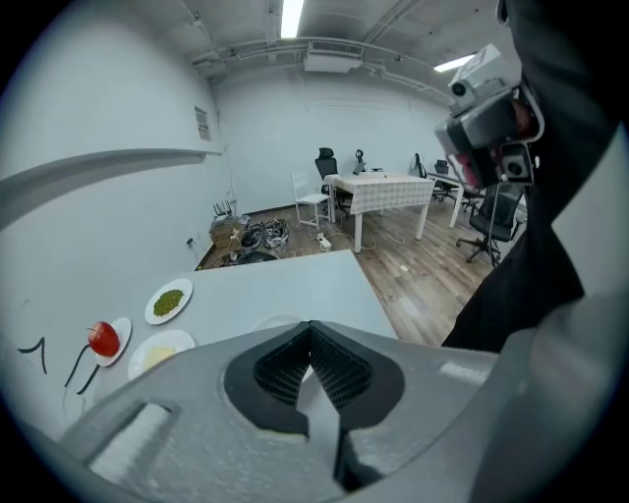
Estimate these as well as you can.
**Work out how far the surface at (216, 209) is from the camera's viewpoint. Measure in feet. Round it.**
7ft

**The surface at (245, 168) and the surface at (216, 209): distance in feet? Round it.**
3ft

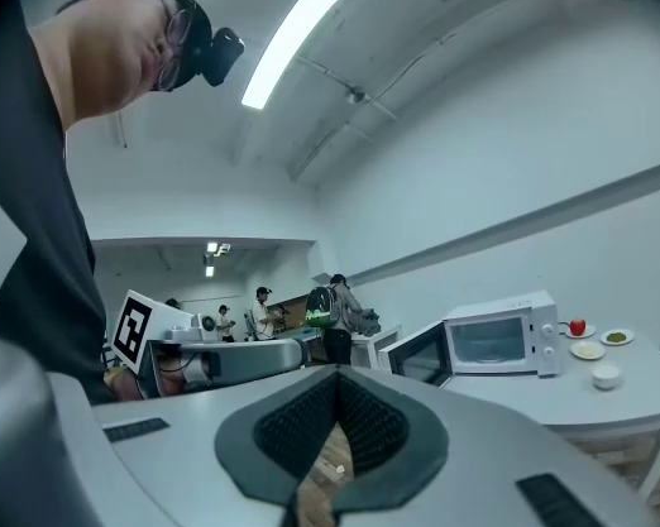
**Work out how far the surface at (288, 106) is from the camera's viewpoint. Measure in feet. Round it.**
6ft

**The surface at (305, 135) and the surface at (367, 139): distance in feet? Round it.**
3ft

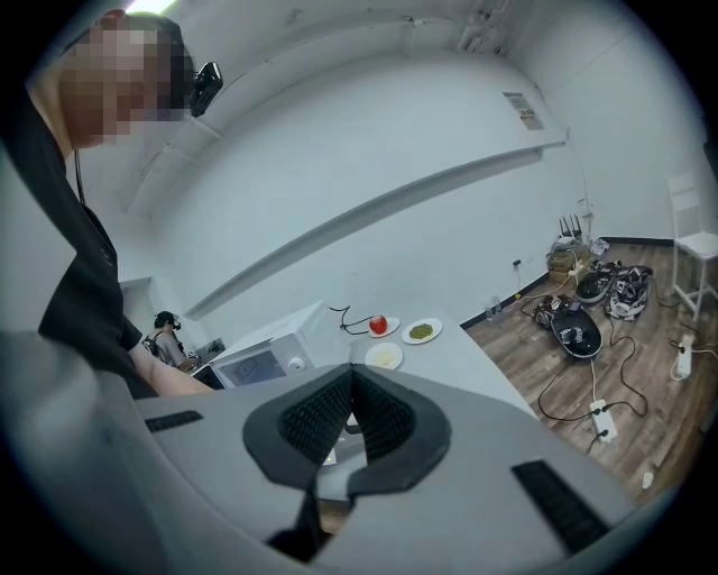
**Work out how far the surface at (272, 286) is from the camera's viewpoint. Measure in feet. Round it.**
5ft

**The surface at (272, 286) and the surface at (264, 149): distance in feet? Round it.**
4ft

